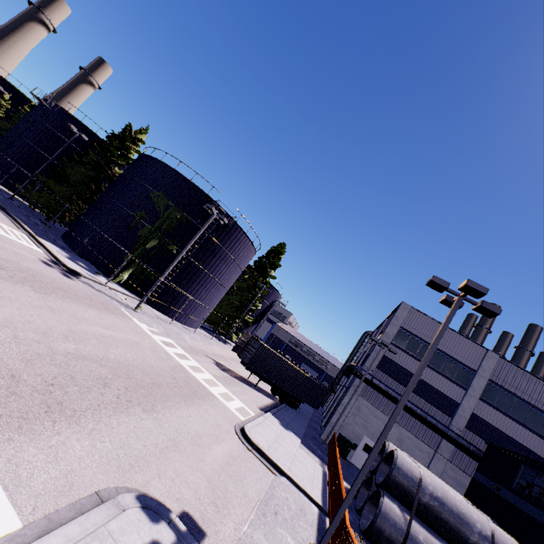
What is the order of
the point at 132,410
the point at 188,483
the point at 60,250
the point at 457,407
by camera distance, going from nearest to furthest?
the point at 188,483 → the point at 132,410 → the point at 60,250 → the point at 457,407

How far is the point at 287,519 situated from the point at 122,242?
24756 millimetres

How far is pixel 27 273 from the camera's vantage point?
13625 mm

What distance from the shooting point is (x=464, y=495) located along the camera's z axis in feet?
62.8

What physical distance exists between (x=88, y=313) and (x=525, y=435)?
33.0 m

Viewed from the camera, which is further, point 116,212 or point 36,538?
point 116,212

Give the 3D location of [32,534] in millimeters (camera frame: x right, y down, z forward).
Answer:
(-3653, 4003, 4152)

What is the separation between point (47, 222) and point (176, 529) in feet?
118

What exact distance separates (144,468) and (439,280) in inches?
442

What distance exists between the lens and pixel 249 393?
22.4 meters

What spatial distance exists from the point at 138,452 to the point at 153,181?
25.7 meters

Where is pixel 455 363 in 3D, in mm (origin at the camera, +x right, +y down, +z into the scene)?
(16699, 8330, 24797)

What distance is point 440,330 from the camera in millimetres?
9945

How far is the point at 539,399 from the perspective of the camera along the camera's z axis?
2266cm

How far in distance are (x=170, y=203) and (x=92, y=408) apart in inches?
879

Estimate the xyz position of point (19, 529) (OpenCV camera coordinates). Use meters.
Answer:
(-3.80, 3.88, 4.09)

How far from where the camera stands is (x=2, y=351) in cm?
742

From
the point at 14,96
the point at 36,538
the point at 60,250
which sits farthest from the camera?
the point at 14,96

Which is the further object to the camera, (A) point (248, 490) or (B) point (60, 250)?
(B) point (60, 250)

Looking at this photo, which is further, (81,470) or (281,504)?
(281,504)

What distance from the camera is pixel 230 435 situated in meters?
12.4

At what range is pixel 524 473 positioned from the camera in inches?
628

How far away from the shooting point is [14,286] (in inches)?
447
